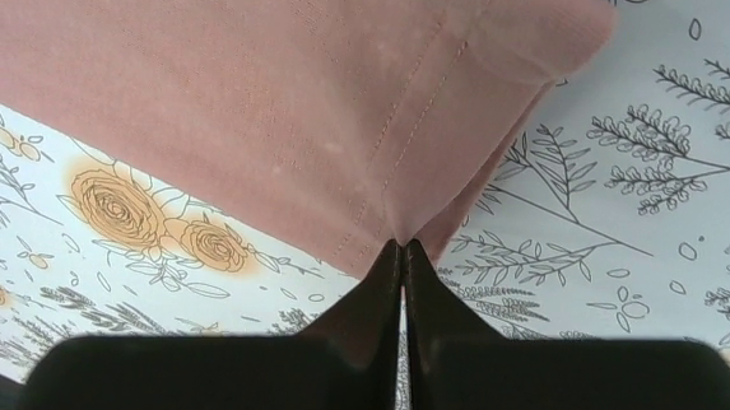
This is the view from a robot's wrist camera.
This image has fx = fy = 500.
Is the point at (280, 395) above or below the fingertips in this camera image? below
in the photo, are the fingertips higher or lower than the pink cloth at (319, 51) lower
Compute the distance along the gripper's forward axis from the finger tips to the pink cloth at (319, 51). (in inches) 1.0 inches
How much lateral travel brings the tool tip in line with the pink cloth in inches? left: 0.8 inches
